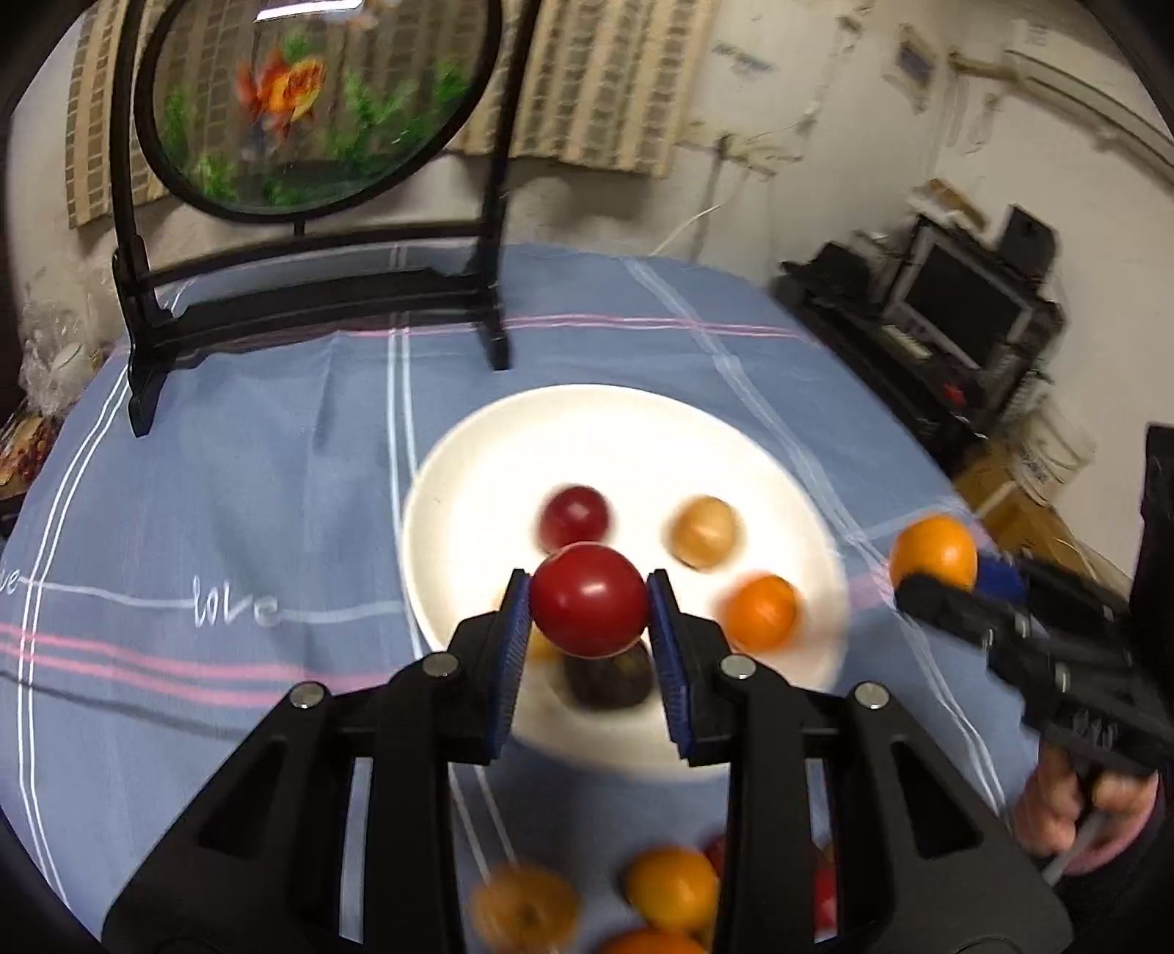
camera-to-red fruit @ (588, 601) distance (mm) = 105
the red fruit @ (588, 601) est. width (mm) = 30
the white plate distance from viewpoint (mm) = 315
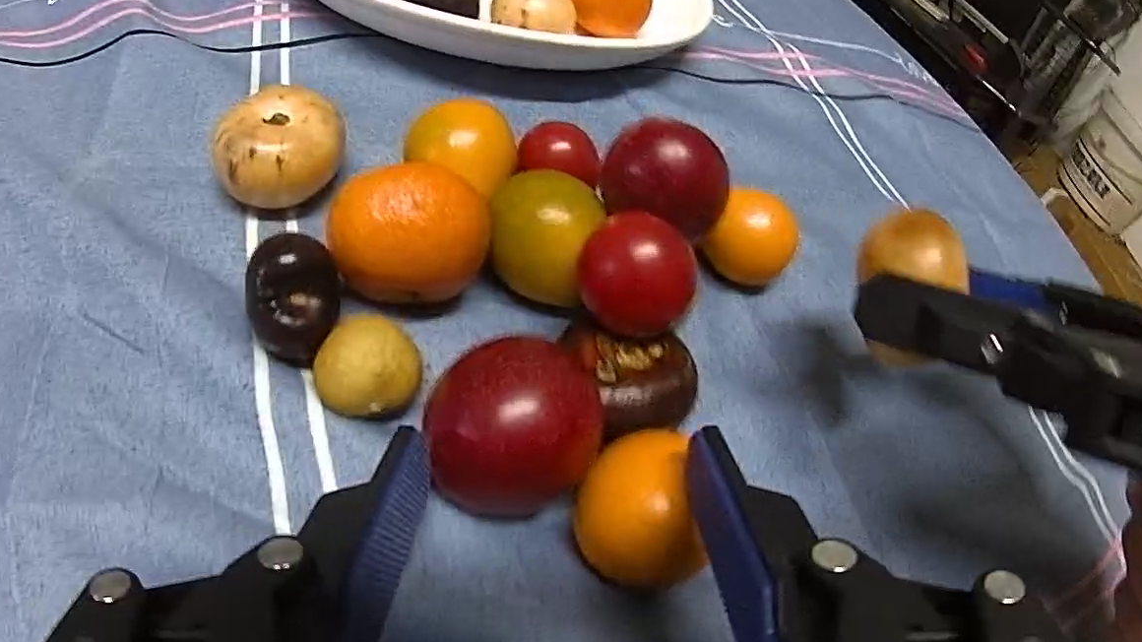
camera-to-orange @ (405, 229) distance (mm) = 150
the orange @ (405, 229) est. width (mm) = 44
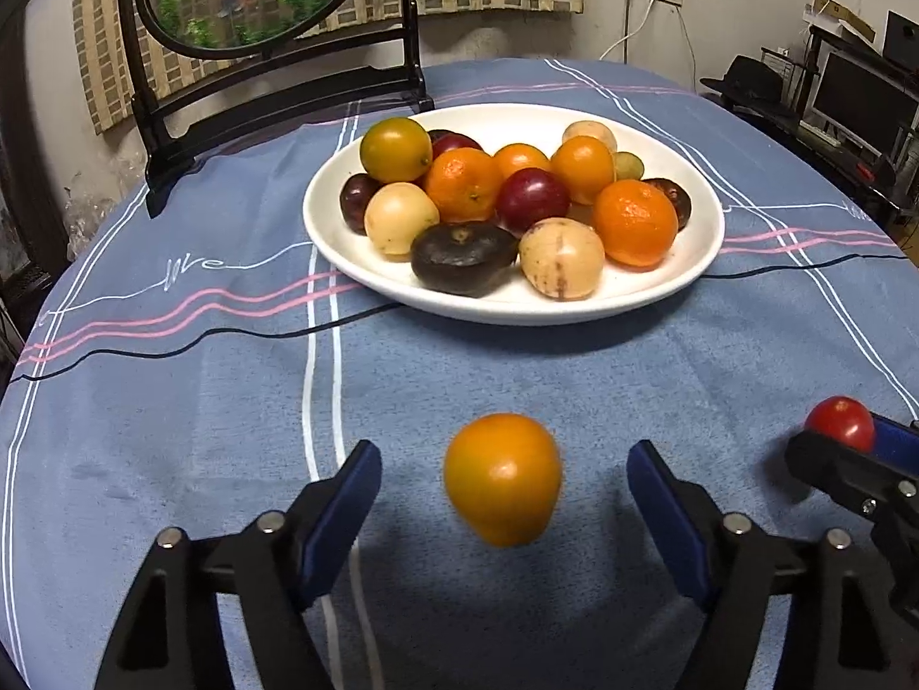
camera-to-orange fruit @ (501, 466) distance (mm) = 106
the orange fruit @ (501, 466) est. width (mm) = 35
